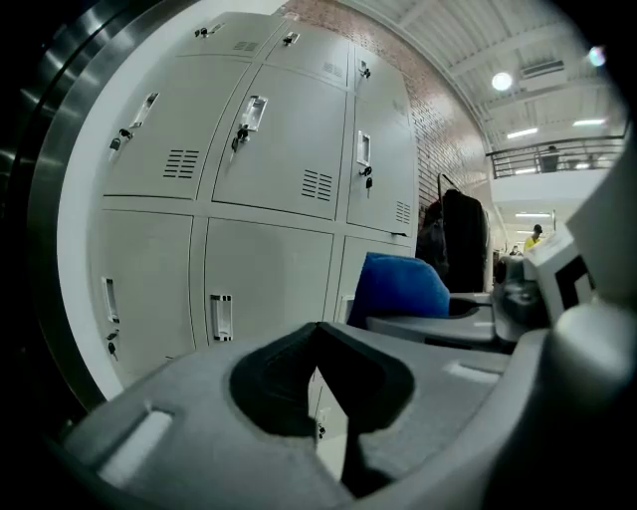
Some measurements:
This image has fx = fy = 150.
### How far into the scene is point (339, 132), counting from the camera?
From the look of it, point (339, 132) is 32.9 centimetres from the camera.

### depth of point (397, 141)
The range from the camera to point (397, 141) is 40.9 centimetres.

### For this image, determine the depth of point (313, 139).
The camera's distance to point (313, 139) comes out to 30.6 centimetres.

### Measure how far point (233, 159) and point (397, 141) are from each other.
Point (397, 141) lies at a distance from point (233, 159) of about 50.5 centimetres.

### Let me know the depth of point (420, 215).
The camera's distance to point (420, 215) comes out to 107.8 centimetres.

